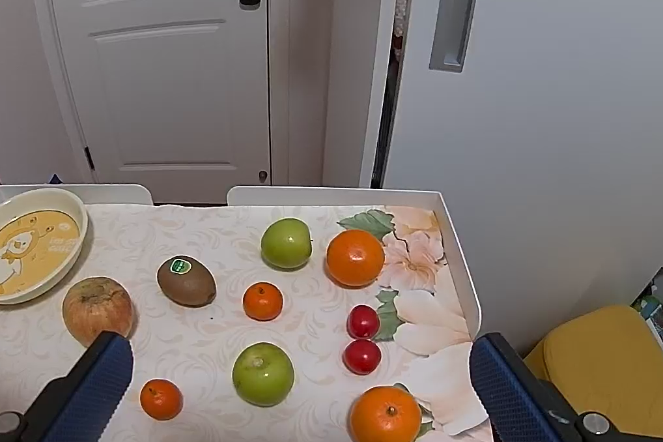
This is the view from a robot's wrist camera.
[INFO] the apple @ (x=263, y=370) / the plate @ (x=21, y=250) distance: 0.375 meters
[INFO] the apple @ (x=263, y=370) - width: 0.050 meters
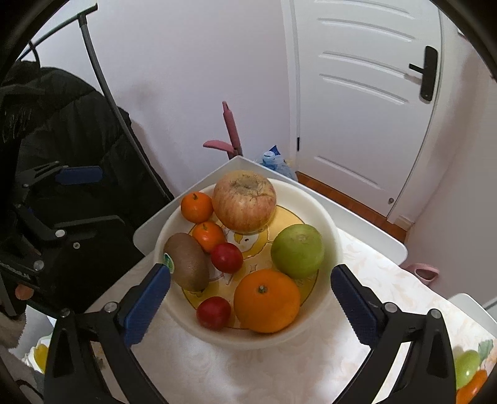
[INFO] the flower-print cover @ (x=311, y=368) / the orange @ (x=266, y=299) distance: 0.092 meters
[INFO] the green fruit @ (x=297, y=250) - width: 0.049 meters
